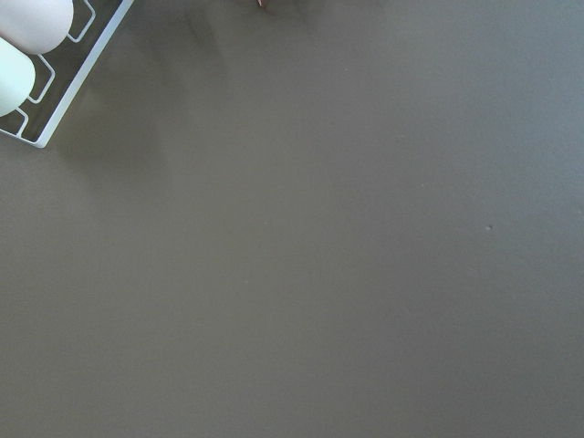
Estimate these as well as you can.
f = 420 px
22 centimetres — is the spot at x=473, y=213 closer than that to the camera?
nope

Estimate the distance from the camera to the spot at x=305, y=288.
43.7 centimetres

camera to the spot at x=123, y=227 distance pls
45.3 centimetres

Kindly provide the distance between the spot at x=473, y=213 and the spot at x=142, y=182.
35.8 centimetres

